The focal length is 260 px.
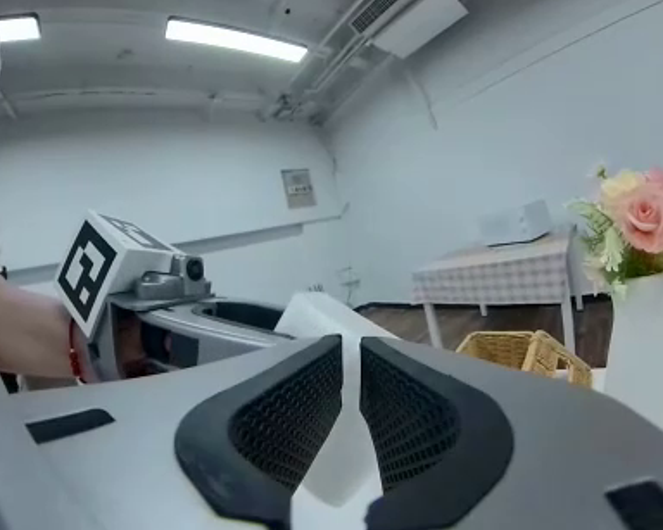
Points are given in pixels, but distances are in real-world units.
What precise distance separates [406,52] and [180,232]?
3051 mm

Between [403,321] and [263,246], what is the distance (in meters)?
1.879

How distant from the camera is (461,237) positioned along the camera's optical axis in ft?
8.272

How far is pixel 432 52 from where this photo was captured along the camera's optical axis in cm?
204.7

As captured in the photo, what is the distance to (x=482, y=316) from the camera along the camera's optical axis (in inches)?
93.65

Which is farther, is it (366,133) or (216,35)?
(366,133)

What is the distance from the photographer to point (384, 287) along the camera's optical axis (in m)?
3.581

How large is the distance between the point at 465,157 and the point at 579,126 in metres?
1.078

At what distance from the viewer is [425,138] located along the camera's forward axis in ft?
8.167

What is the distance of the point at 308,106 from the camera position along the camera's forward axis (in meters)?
3.211

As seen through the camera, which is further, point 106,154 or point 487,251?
point 106,154

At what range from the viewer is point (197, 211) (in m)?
2.682

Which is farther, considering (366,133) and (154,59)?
(366,133)

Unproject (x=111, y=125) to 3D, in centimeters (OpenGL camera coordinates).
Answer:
(-241.1, 135.5, -207.8)

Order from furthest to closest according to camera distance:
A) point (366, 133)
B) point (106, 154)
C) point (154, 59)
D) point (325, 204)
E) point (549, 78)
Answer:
point (325, 204), point (366, 133), point (106, 154), point (154, 59), point (549, 78)

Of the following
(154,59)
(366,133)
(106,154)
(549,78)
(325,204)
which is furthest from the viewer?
(325,204)

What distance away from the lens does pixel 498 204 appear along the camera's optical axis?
212.6 centimetres

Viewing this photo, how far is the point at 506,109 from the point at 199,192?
10.669ft

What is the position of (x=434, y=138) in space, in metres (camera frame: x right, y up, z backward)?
(1.094, 1.303, -2.409)

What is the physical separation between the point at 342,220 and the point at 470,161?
6.786 ft

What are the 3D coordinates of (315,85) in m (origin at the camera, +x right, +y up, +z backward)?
(-0.228, 2.167, -2.693)

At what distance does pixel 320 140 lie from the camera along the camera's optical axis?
3.633 meters

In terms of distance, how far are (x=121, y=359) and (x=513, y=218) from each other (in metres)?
1.925
